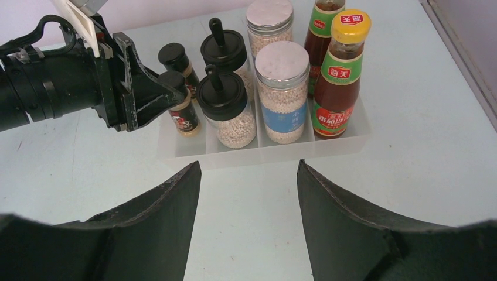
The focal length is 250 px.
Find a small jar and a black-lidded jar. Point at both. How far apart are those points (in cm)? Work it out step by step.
Small jar: at (282, 60), depth ≈ 26.4 cm
Black-lidded jar: at (173, 58), depth ≈ 35.3 cm
Gap across the image ≈ 14.5 cm
Depth gap = 35.3 − 26.4 = 8.9 cm
Distance = √(gap across the image² + depth gap²) = √(14.5² + 8.9²) = 17.0 cm
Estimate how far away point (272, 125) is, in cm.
33.7
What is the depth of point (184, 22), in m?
0.553
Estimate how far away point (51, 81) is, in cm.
21.2
